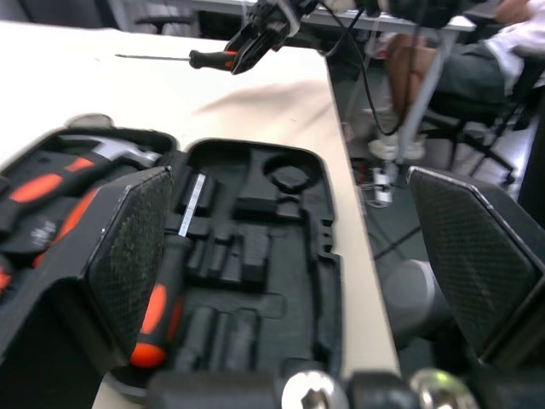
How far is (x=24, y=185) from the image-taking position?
0.277 metres

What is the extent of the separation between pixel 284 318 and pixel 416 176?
0.169 metres

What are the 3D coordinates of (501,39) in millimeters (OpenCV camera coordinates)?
(860, -619, 1248)

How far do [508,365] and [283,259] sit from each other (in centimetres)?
21.2

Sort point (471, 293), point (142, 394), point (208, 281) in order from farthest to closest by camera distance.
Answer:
point (208, 281) > point (142, 394) > point (471, 293)

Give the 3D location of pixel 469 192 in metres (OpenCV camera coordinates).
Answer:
(0.042, -0.002, 0.071)

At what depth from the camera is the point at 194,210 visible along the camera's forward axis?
28.4 cm

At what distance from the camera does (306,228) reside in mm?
285

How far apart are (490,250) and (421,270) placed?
36.0cm

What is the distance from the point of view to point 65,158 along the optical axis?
0.312m

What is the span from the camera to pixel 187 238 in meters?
0.255

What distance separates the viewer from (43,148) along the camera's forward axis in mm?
325

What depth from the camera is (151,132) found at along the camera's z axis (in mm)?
345

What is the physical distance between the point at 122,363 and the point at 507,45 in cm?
160.4

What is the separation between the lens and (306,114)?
0.490 meters

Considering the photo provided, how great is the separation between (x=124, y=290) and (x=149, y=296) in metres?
0.015

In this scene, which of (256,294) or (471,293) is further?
(256,294)

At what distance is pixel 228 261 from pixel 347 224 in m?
0.135

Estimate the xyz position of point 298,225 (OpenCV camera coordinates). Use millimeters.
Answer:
(22, 19, 294)

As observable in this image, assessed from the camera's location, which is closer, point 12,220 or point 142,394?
point 142,394

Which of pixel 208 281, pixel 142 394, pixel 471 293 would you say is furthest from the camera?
pixel 208 281

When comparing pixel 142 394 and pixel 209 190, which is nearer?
pixel 142 394

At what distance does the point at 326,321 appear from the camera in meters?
0.216
